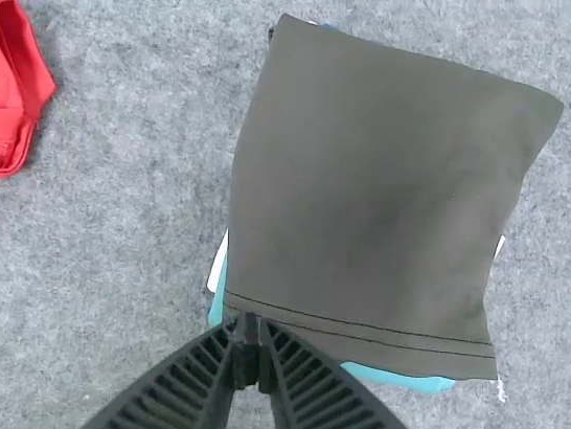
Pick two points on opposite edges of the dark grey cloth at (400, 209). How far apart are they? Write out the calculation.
Actual span ≈ 14.5 cm
Edges: (234, 168), (500, 234)
Span in pixels = √((500 − 234)² + (234 − 168)²) = 274 px
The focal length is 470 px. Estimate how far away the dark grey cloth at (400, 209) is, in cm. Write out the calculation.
Distance = focal length × actual span / span in pixels = 470 × 14.5 / 274 = 24.9 cm
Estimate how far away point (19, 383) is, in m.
0.262
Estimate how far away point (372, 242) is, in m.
0.241
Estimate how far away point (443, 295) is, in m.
0.243
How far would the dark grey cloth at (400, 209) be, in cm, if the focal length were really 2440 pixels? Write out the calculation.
Distance = focal length × actual span / span in pixels = 2440 × 14.5 / 274 = 129.1 cm
